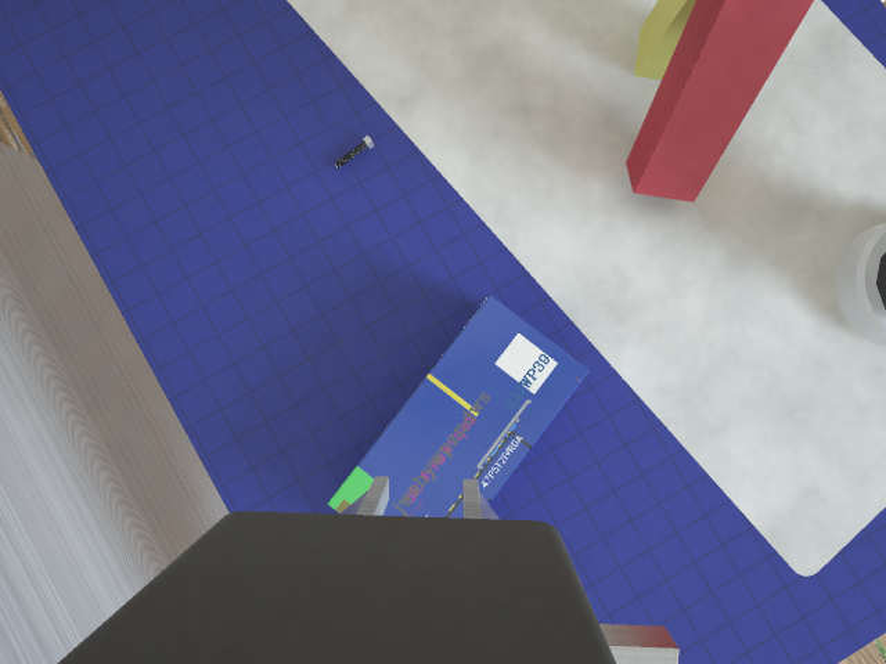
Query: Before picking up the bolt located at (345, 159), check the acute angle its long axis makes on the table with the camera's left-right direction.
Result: 38 deg
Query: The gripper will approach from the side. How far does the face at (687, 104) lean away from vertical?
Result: 36 deg
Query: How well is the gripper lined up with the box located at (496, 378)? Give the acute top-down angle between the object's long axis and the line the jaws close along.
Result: 53 deg
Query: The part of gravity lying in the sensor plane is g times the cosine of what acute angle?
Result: 86 deg
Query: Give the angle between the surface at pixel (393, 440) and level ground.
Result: 0 deg
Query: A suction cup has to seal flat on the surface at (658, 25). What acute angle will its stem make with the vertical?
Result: 90 deg
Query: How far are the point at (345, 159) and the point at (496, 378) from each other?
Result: 0.181 metres
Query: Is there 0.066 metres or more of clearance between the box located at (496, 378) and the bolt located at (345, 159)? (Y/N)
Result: Y
